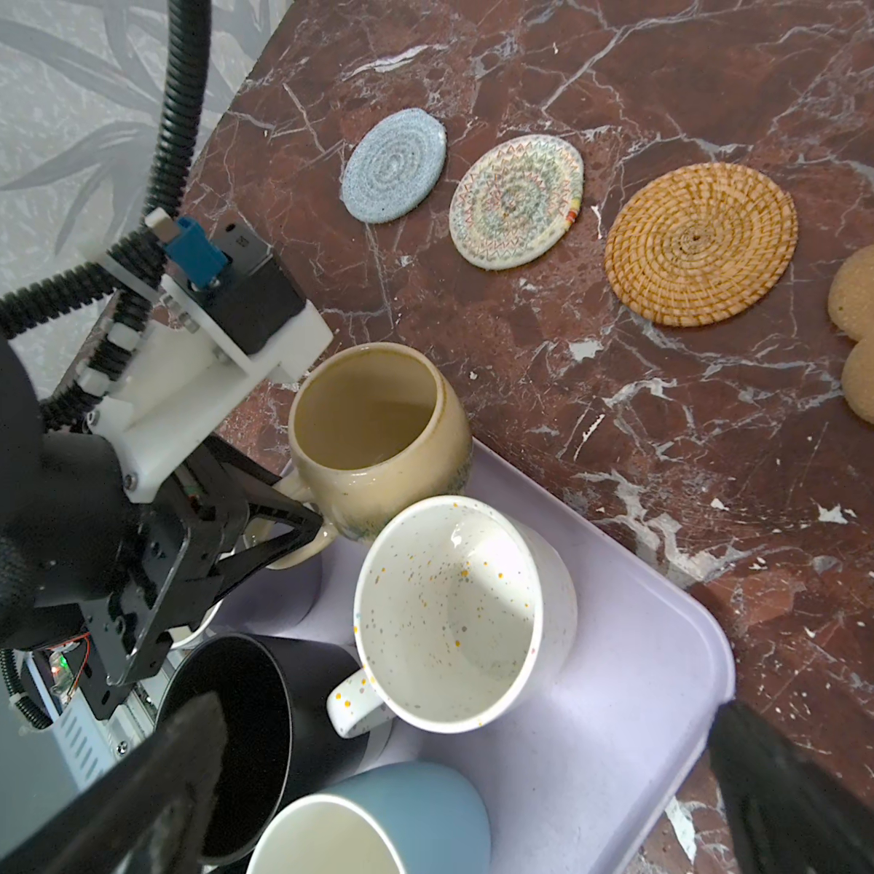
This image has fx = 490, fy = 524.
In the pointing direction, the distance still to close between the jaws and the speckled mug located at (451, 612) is 16 cm.
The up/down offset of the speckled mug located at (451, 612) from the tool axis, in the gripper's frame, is 13 cm down.
